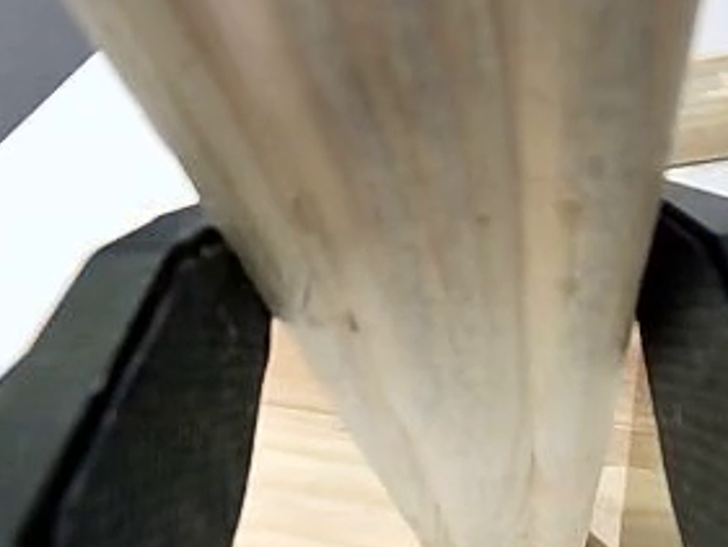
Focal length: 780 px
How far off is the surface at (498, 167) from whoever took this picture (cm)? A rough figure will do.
~6 centimeters
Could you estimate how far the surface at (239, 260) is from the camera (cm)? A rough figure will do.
~8 centimeters
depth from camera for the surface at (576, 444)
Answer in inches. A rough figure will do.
~4 inches
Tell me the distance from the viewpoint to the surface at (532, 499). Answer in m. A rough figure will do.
~0.13 meters
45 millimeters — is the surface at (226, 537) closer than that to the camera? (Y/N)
N
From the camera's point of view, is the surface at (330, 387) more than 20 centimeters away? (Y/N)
N
